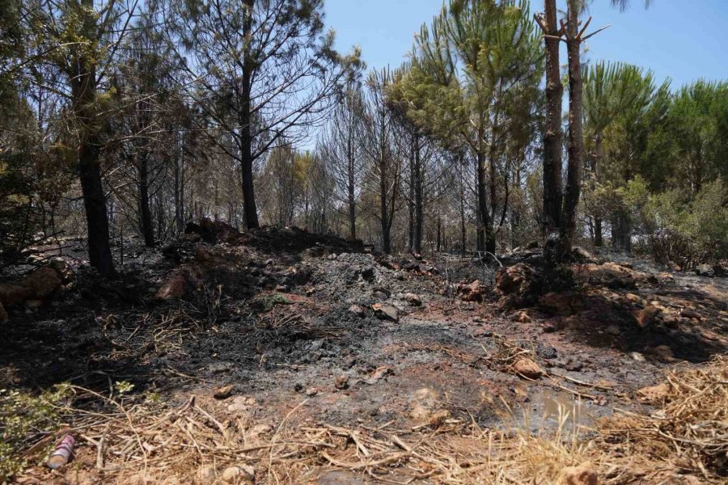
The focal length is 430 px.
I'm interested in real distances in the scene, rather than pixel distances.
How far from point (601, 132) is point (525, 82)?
878 centimetres

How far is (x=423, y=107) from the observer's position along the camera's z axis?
11602 mm

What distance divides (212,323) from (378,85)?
1248cm

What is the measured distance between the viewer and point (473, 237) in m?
26.5

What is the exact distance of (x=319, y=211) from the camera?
2091 centimetres

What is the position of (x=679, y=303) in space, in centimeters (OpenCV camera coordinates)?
(408, 79, 559)

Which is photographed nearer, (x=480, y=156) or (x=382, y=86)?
(x=480, y=156)

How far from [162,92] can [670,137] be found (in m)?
19.9

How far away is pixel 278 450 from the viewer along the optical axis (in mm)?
2422

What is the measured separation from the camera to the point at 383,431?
265 centimetres

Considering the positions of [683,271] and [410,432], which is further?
[683,271]

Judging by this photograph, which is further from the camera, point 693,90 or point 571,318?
point 693,90

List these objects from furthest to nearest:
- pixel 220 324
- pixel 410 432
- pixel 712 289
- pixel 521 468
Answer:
pixel 712 289, pixel 220 324, pixel 410 432, pixel 521 468

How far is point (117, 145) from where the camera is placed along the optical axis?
18.6 feet

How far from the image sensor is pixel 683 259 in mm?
10711

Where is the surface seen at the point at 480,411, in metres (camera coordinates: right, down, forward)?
(0.80, 1.15, 2.95)

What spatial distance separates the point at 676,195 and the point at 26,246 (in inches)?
552

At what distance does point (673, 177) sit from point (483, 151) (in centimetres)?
1305

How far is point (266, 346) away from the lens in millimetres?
4227

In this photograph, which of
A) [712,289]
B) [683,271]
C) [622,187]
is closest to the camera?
[712,289]

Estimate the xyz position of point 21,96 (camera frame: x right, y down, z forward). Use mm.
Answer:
(-4017, -1712, 5070)

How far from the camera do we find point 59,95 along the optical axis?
522cm

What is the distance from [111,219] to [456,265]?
10.0 metres
